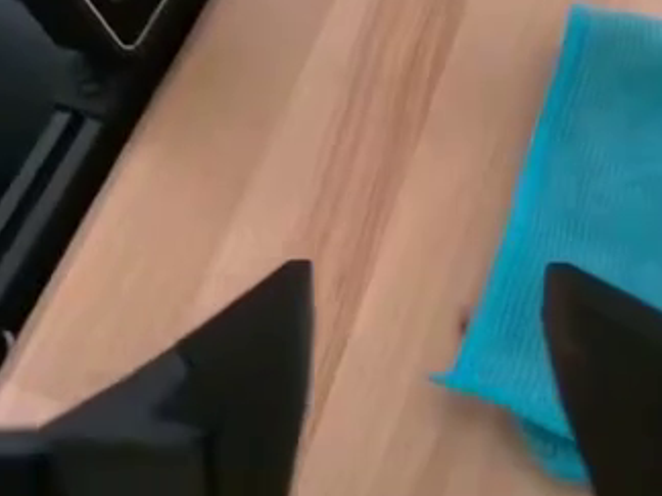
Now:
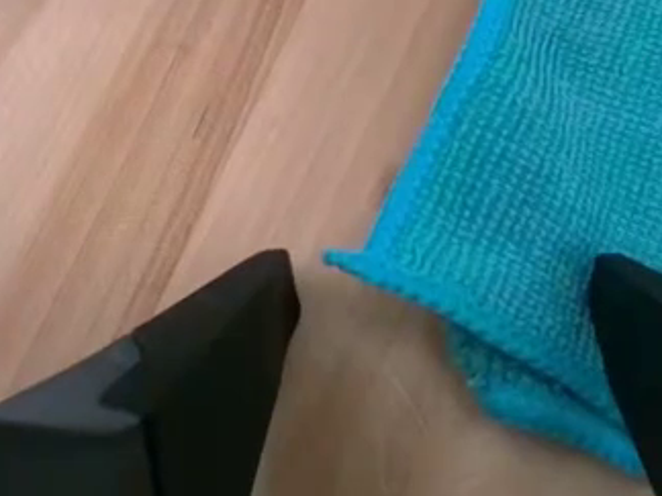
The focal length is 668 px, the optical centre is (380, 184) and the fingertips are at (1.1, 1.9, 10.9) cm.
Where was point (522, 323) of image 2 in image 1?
[559, 410]
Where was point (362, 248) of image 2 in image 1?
[450, 368]
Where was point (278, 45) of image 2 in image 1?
[382, 234]
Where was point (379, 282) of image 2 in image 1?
[458, 393]
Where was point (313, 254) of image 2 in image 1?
[414, 376]
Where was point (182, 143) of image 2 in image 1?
[328, 306]
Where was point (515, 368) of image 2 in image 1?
[561, 443]
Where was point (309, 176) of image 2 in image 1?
[407, 325]
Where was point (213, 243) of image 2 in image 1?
[349, 376]
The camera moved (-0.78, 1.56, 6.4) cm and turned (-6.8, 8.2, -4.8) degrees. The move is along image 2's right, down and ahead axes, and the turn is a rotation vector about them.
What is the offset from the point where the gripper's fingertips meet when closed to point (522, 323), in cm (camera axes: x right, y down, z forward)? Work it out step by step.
In image 1: (559, 410)
Lens distortion: small
With the camera's turn undone = (559, 410) rotated by (6.8, -8.2, 4.8) degrees = (441, 330)
Shift in x = 441 - 522 = -81 px
Pixels from centre = 441 - 380 = 61 px
Depth = (focal length * move right - pixels from centre * move ahead) / shift = (668 * (-0.78) - 61 * 6.4) / (-81) = (-521.04 - 390.4) / (-81) = -911.44 / (-81) = 11.3 cm
Right of the camera = (x - centre x) * depth / focal length = (522 - 380) * 11.3 / 668 = 2.4 cm
Down from the camera = (y - centre y) * depth / focal length = (323 - 184) * 11.3 / 668 = 2.4 cm
From the fingertips = (right, down, depth) - fingertips = (2.4, 2.4, 11.3) - (1.1, 1.9, 10.9) = (1.3, 0.5, 0.4) cm
Would the fingertips close on that exact spot? yes
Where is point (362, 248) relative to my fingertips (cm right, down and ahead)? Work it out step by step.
In image 1: (450, 368)
Lens distortion: small
With the camera's turn undone = (450, 368) rotated by (6.8, -8.2, 4.8) degrees = (342, 286)
Shift in y = 286 - 248 = 38 px
Pixels from centre = 286 - 184 = 102 px
Depth = (focal length * move down - pixels from centre * move ahead) / shift = (668 * 1.56 - 102 * 6.4) / 38 = (1042.08 - 652.8) / 38 = 389.28 / 38 = 10.2 cm
Right of the camera = (x - centre x) * depth / focal length = (362 - 380) * 10.2 / 668 = -0.3 cm
Down from the camera = (y - centre y) * depth / focal length = (248 - 184) * 10.2 / 668 = 1.0 cm
From the fingertips = (right, down, depth) - fingertips = (-0.3, 1.0, 10.2) - (1.1, 1.9, 10.9) = (-1.4, -0.9, -0.7) cm
Would the fingertips close on that exact spot? maybe
